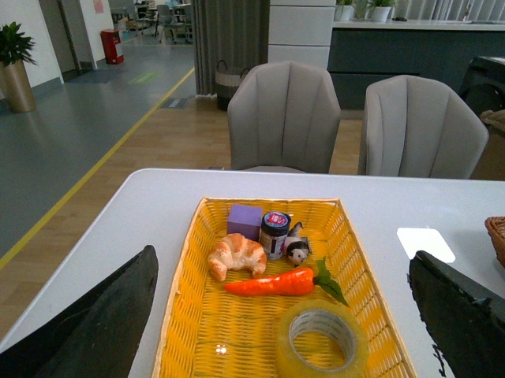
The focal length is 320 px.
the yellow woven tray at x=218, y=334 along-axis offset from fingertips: 20 cm
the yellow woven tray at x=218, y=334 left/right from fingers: Left by 6 cm
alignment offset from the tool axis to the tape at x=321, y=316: Right by 8 cm / down by 29 cm
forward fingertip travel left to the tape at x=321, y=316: 20 cm
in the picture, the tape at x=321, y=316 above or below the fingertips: Below
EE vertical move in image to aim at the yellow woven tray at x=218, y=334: Down
